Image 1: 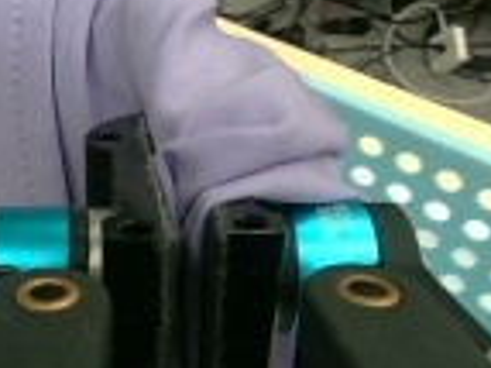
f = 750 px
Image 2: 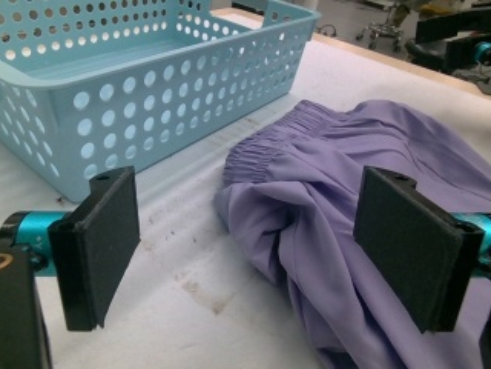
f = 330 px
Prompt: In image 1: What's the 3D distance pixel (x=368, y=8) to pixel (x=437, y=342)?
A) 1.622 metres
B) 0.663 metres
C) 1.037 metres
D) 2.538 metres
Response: A

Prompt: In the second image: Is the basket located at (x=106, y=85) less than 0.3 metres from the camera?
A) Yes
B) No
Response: A

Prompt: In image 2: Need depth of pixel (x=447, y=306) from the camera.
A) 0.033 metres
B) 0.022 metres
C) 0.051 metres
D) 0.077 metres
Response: D

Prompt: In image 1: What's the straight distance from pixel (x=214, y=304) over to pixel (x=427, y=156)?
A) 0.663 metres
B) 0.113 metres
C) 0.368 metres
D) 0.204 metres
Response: D

